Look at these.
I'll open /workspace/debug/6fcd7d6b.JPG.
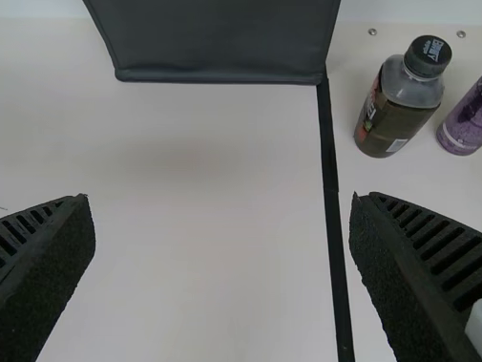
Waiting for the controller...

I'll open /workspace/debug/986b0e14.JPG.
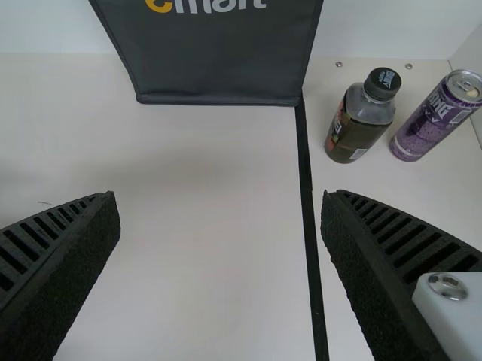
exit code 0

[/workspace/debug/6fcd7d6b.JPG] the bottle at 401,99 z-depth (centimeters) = 38
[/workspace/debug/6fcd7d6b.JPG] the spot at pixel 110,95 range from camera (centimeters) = 53
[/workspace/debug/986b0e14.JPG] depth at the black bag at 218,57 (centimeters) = 45
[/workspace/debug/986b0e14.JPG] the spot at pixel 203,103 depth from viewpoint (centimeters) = 54
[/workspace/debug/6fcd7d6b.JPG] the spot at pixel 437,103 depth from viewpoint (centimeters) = 39
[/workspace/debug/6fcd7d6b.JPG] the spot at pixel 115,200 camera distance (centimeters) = 47
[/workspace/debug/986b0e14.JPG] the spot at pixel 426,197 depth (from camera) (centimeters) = 47
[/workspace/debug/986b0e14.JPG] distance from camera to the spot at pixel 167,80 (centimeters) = 50
